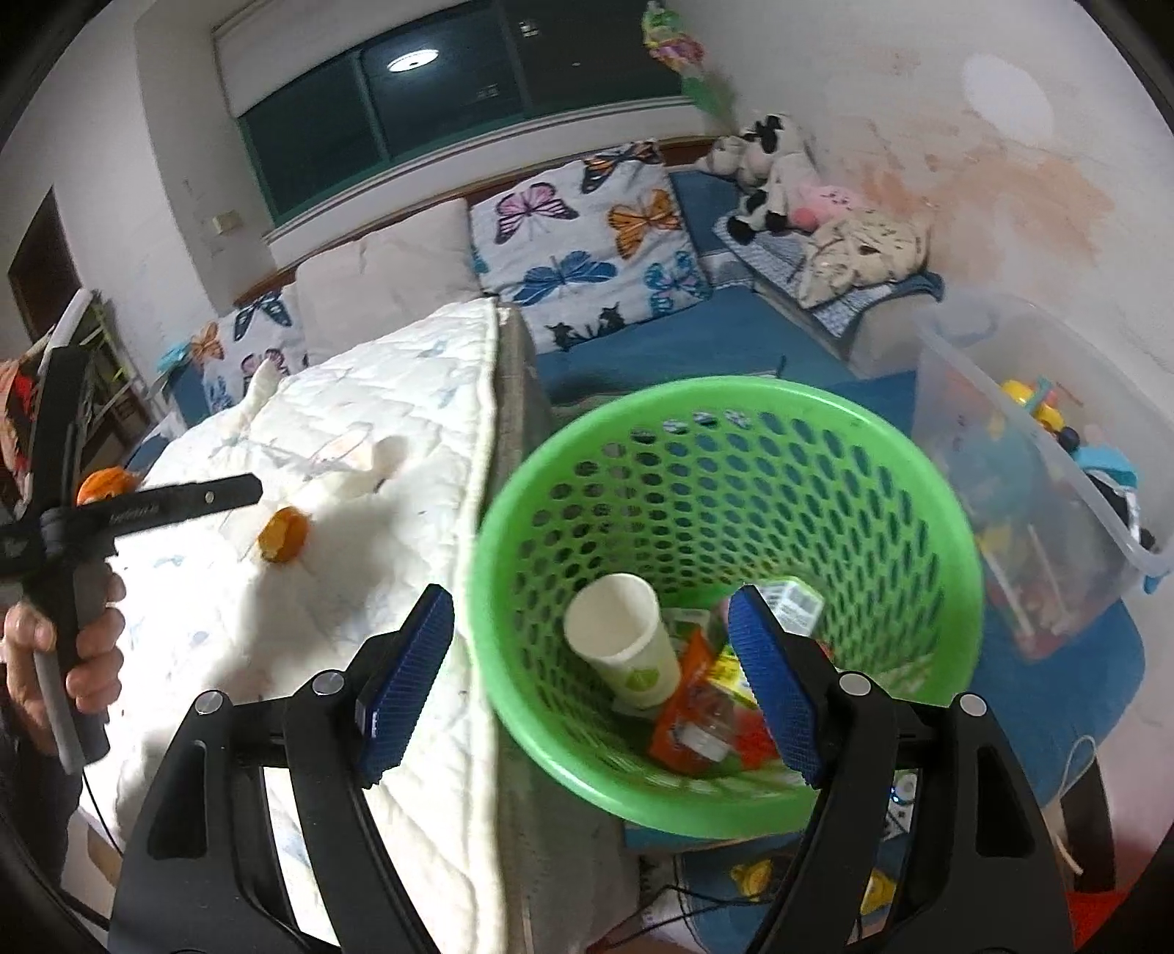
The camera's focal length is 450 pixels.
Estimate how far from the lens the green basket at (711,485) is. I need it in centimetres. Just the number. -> 34.7
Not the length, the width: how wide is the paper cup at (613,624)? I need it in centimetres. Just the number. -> 5.8
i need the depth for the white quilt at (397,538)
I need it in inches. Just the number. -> 10.5
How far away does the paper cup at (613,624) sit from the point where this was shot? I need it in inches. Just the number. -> 11.5
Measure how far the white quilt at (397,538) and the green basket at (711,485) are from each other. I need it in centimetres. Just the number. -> 23.4
